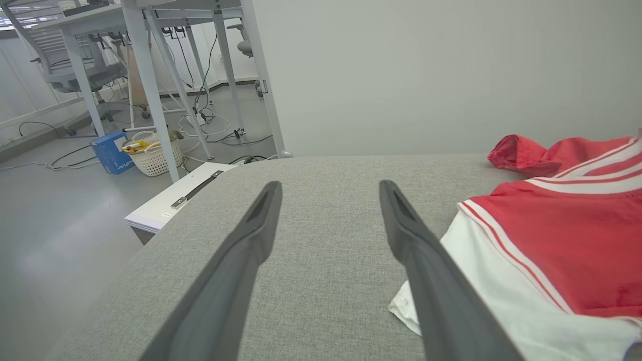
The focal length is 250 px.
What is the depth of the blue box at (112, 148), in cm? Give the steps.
Physical size ≈ 20.7 cm
Opposite edges: (106, 135), (123, 170)
Apparent size = sqrt((123 - 106)^2 + (170 - 135)^2) = 39 px
Depth = focal length * physical size / apparent size = 250 * 20.7 / 39 = 132.7 cm
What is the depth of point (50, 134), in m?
2.07
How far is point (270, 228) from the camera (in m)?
0.09
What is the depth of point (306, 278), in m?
0.23
